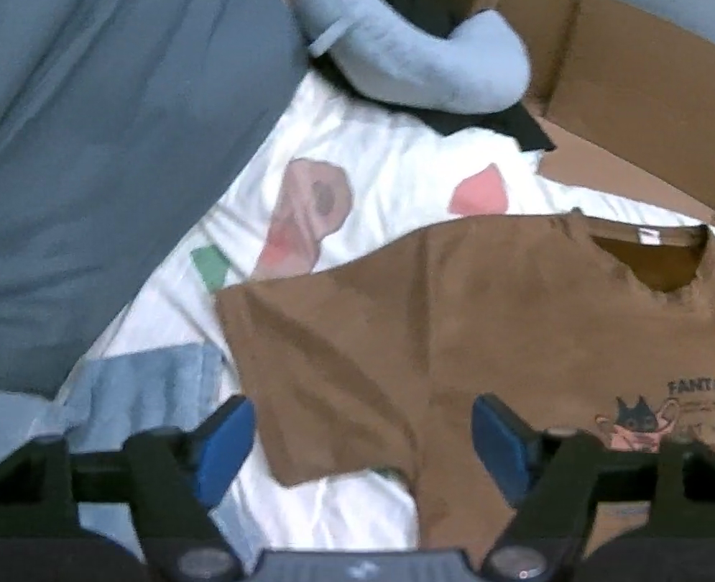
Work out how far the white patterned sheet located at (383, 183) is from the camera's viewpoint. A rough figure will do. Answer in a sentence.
From the viewpoint of this photo, the white patterned sheet located at (383, 183) is 50 centimeters away.
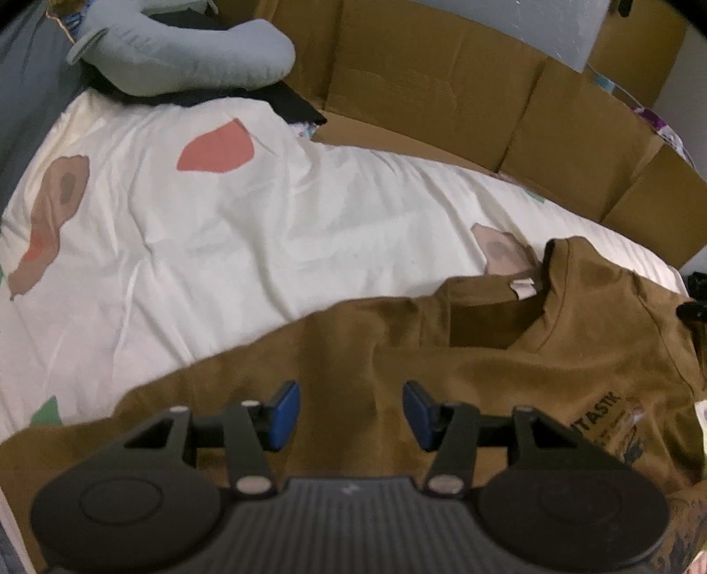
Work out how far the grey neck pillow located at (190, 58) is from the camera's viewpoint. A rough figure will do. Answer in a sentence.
From the viewpoint of this photo, the grey neck pillow located at (190, 58) is 22 centimeters away.
